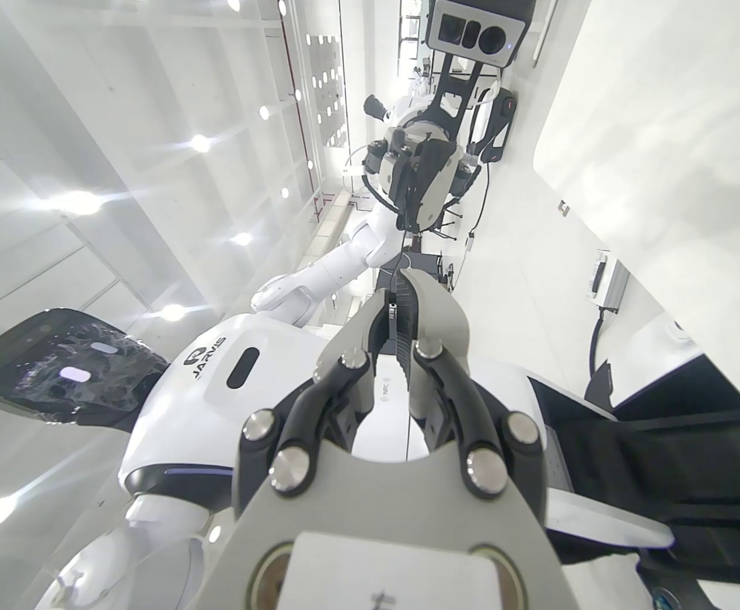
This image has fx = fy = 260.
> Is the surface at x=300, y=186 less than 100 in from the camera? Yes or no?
No.
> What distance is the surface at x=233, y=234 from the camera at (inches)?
Roughly 205.7 in.
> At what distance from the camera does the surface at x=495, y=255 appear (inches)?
Roughly 101.4 in.
